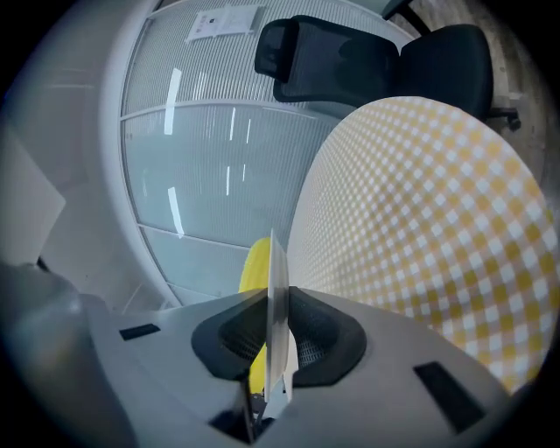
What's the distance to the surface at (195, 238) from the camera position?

roughly 44.0 in

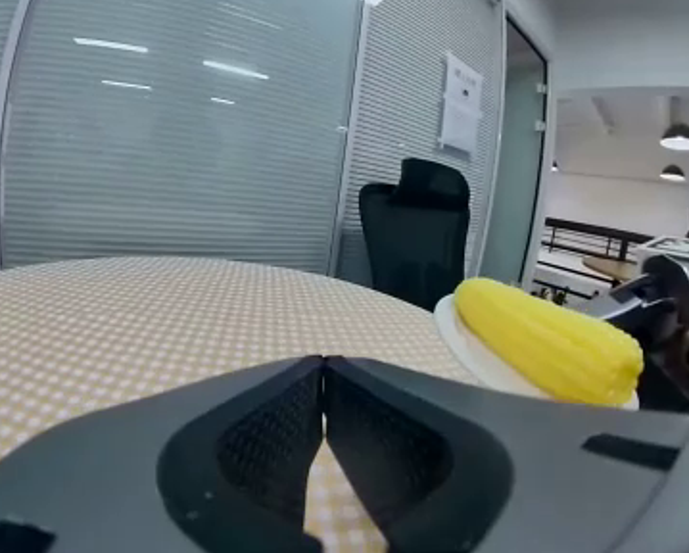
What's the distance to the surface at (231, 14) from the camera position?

roughly 23.5 in

